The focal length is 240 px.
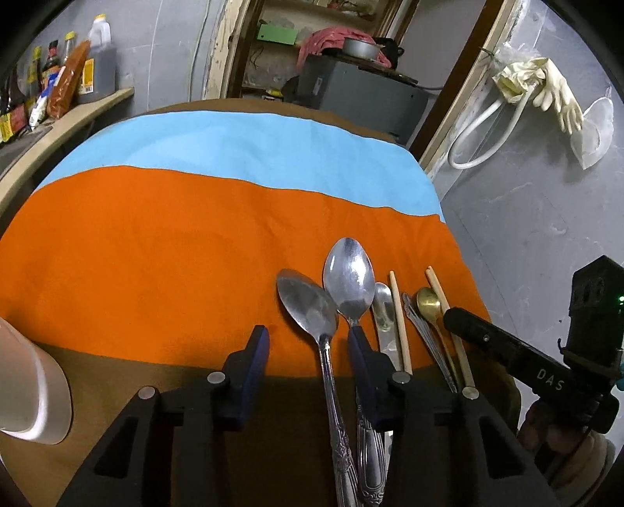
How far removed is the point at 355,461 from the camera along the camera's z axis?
0.309 feet

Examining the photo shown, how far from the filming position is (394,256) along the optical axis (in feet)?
0.645

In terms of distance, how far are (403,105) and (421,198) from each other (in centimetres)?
90.6

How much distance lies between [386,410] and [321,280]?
10.1 centimetres

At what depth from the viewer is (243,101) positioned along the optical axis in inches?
10.97

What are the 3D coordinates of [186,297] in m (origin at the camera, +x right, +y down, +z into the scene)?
(-0.069, 0.014, 0.123)

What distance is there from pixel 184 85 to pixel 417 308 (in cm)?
66.8

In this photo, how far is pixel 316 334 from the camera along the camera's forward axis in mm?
128

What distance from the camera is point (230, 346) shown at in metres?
0.117

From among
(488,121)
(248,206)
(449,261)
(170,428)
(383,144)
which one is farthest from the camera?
(488,121)

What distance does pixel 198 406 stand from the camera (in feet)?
0.208

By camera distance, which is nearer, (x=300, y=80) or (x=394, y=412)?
(x=394, y=412)

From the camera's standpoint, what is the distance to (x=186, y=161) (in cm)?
17.8

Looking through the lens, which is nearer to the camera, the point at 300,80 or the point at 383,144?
the point at 383,144

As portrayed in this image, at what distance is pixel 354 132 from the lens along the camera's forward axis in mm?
306

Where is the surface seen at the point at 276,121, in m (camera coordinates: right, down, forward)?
(-0.041, -0.188, 0.257)

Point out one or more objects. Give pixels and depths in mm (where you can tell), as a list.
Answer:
- doorway [351, 59]
- single chopstick [399, 316]: 155 mm
- small gold spoon [428, 300]: 170 mm
- white utensil cup [31, 390]
- striped cloth [156, 242]: 132 mm

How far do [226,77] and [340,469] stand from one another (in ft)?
2.389
